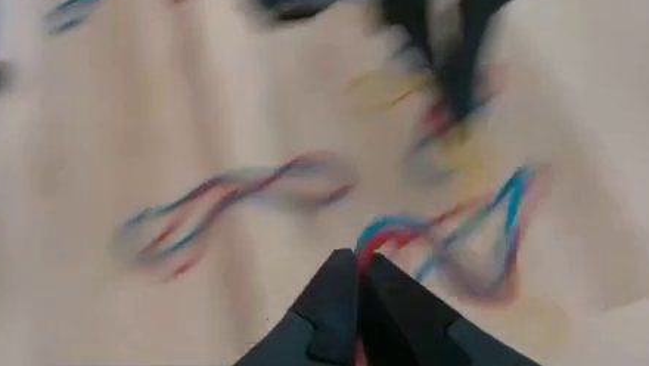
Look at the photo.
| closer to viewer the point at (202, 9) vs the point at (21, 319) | point at (21, 319) |
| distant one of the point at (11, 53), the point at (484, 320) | point at (11, 53) |
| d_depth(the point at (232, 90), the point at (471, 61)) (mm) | 134 |
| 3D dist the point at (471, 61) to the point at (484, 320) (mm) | 144 |
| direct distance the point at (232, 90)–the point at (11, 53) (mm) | 199 |
